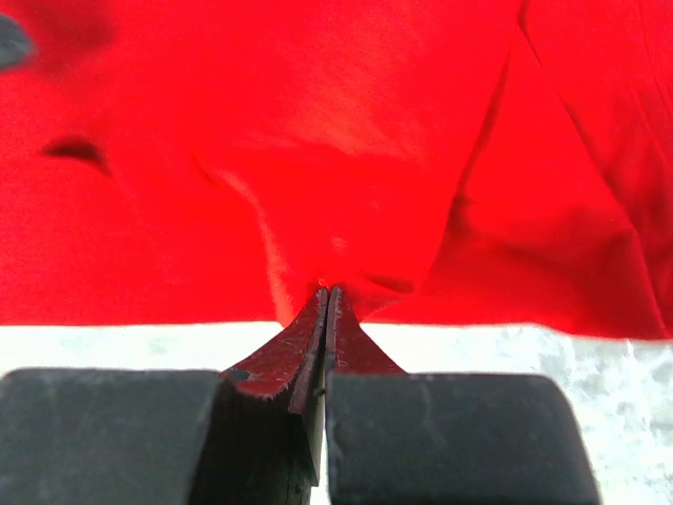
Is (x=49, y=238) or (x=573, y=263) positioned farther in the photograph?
(x=49, y=238)

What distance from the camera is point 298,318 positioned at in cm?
11.4

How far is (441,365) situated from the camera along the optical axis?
200mm

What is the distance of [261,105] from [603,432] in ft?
0.694

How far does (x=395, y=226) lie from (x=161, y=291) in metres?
0.139

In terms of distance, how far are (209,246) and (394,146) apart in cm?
9.8

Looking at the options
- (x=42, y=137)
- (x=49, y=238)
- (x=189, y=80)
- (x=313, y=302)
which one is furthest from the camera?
(x=49, y=238)

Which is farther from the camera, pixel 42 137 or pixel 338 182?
pixel 42 137

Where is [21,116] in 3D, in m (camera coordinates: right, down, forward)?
(-0.162, -0.067, 0.205)

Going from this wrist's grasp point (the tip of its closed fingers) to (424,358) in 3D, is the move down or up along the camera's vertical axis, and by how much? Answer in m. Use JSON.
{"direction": "down", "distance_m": 0.034}

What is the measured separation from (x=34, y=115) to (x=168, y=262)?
10.0 centimetres

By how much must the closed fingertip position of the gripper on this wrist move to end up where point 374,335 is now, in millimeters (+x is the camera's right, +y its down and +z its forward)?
(20, 24, 56)

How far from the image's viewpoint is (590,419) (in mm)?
187

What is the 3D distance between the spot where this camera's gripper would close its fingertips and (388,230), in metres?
0.039

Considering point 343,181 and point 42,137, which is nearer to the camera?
point 343,181

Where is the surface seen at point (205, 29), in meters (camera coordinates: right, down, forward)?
(-0.059, -0.093, 0.172)

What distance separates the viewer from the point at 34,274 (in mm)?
241

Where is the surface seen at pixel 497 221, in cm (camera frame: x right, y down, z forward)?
(5.9, -1.1, 15.8)

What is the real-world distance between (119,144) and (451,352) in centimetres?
18.5

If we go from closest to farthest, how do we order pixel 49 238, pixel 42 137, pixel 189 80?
pixel 189 80 → pixel 42 137 → pixel 49 238

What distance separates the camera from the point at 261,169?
176 mm

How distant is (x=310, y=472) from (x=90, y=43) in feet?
0.679

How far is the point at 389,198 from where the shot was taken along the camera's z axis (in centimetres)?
16.5

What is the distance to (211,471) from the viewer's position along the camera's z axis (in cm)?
3.4

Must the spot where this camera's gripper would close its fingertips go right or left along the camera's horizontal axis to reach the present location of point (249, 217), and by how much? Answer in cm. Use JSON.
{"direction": "left", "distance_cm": 3.7}

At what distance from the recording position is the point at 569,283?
6.34 inches

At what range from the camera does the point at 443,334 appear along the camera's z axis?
19.5 cm
